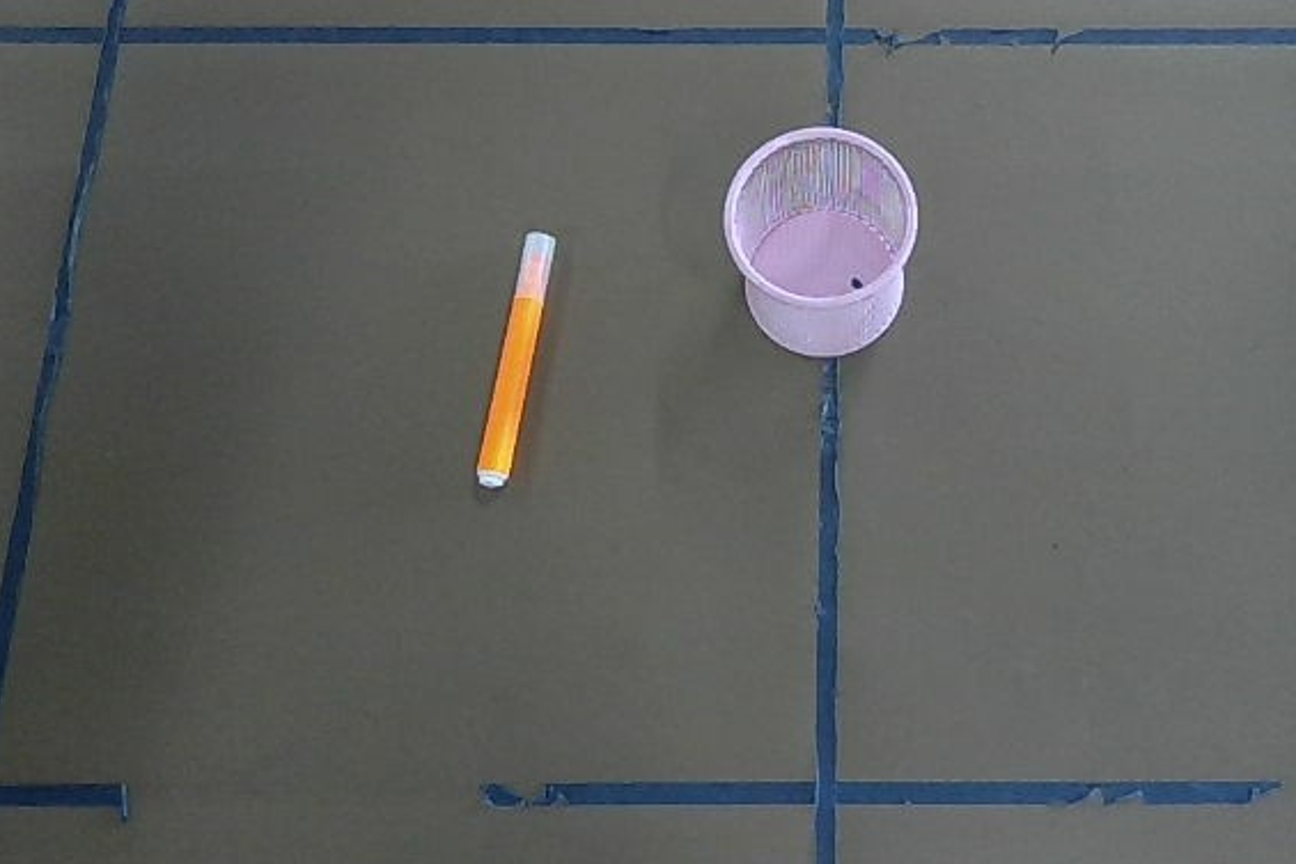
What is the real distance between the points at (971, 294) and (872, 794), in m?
0.255
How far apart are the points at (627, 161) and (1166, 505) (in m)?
0.336
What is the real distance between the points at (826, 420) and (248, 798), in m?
0.326
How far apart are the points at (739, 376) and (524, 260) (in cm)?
13.2
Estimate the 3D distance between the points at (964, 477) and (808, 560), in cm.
8.8
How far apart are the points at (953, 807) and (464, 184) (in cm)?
40.8
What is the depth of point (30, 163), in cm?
86.3
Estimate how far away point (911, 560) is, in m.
0.795
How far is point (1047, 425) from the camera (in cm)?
82.1
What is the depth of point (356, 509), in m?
0.801
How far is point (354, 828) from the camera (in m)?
0.750
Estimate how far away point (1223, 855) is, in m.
0.751
